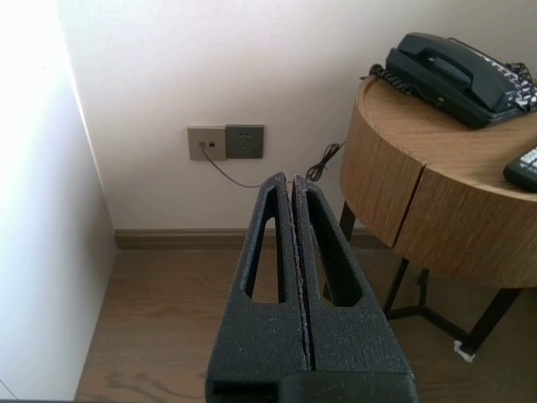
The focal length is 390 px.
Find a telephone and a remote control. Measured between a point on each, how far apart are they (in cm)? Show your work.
Telephone: pixel (482, 90), depth ≈ 56.0 cm
Remote control: pixel (535, 170), depth ≈ 46.2 cm
Gap in the image plane ≈ 12.5 cm
Depth gap = 56.0 − 46.2 = 9.8 cm
Distance = √(gap in the image plane² + depth gap²) = √(12.5² + 9.8²) = 15.9 cm
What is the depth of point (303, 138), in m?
0.936
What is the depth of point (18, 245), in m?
0.623
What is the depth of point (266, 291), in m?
1.059
